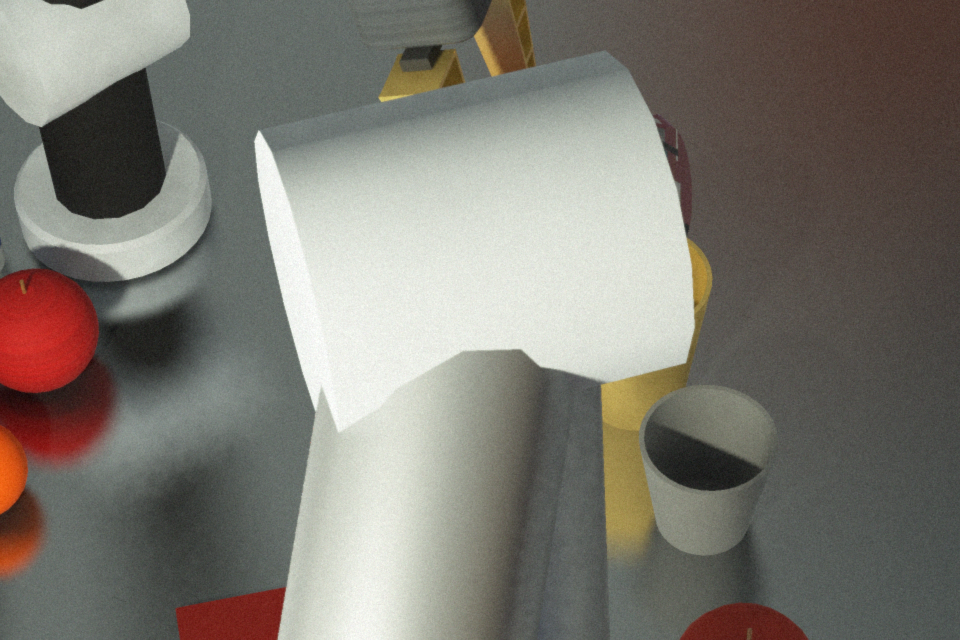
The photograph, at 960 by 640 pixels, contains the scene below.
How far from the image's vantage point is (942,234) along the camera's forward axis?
145.9 centimetres

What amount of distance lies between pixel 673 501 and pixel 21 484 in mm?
384

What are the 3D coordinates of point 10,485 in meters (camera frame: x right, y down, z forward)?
(-0.275, 0.097, 1.305)

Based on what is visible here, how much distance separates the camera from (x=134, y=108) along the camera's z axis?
4.562ft

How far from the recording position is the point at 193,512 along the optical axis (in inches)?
52.39

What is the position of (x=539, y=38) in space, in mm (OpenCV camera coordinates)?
(42, -201, 1594)

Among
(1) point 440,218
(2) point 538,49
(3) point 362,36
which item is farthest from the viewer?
(2) point 538,49

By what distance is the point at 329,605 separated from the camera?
2.246ft

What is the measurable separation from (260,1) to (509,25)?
0.649 m

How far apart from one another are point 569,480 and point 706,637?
444 mm

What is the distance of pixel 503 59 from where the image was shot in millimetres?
1026

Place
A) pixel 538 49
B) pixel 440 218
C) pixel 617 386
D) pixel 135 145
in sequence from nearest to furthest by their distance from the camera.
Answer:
pixel 440 218 → pixel 617 386 → pixel 135 145 → pixel 538 49

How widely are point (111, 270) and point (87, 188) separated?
57 millimetres

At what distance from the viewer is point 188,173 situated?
57.75 inches

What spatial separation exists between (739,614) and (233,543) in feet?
1.021

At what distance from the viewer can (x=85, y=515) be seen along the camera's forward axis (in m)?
1.332

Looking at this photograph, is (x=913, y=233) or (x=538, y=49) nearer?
(x=913, y=233)

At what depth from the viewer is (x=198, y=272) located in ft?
4.779

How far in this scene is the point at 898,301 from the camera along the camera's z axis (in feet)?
4.668

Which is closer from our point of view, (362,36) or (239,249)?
(362,36)

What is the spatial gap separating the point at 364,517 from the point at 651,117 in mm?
152

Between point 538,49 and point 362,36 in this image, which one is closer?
point 362,36

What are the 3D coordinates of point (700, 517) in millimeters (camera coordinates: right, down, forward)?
(124, 111, 1259)
